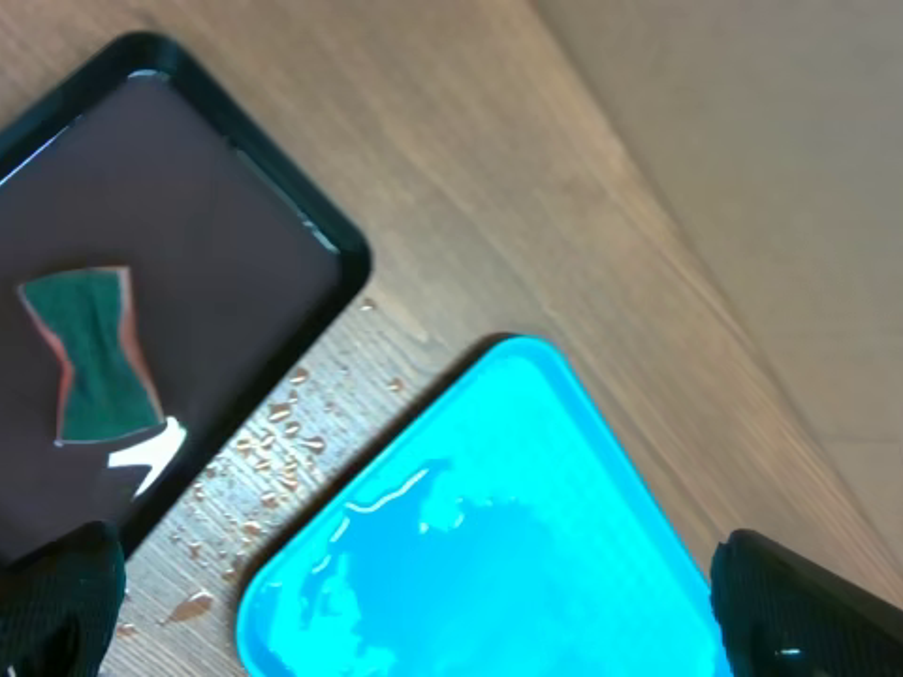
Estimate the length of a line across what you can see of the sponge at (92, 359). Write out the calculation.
True size ~ 8.9 cm
Opposite edges: (72, 272), (111, 438)
Apparent size = sqrt((111 - 72)**2 + (438 - 272)**2) = 171 px
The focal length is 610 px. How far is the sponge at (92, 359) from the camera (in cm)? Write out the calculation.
Distance from the camera = focal length * true size / apparent size = 610 * 8.9 / 171 = 31.7 cm
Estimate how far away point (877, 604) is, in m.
0.07
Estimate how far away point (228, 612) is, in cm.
37.7
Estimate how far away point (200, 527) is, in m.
0.37
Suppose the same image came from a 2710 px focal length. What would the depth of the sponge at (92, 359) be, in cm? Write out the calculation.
Distance from the camera = focal length * true size / apparent size = 2710 * 8.9 / 171 = 141.0 cm
